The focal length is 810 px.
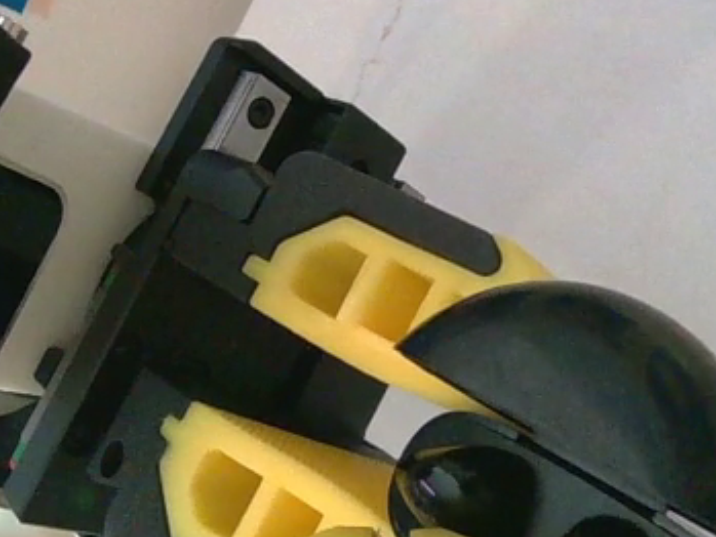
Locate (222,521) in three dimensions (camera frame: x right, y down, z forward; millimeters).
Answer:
(-19, 36, 113)

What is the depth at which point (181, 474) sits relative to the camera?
0.12 m

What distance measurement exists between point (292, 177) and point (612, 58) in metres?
0.20

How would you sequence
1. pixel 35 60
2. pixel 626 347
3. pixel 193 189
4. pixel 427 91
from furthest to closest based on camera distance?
pixel 35 60 → pixel 427 91 → pixel 193 189 → pixel 626 347

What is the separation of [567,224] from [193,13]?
0.45 m

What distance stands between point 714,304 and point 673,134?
5.9cm

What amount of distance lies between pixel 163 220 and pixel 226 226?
1.3 cm

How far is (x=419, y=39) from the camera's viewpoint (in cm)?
38.6

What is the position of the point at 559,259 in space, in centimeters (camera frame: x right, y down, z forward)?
(6.9, -0.3, 27.5)

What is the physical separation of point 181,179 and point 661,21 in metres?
0.20

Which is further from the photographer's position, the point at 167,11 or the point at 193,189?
the point at 167,11

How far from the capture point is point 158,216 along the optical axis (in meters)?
0.14

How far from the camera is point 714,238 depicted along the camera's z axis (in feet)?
0.75

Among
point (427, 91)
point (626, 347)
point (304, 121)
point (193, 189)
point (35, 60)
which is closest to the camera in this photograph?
point (626, 347)

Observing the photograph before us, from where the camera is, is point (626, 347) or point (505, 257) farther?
point (505, 257)

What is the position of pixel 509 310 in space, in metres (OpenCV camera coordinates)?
(0.015, 0.004, 0.079)

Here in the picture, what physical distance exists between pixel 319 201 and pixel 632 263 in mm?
159

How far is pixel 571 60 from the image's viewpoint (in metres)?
0.30

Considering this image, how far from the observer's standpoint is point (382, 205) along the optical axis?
0.12 meters

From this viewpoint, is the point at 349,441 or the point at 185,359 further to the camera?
the point at 349,441

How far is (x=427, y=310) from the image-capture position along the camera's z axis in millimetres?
111

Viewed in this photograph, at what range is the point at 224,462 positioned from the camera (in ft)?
0.38

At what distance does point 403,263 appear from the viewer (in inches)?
4.43
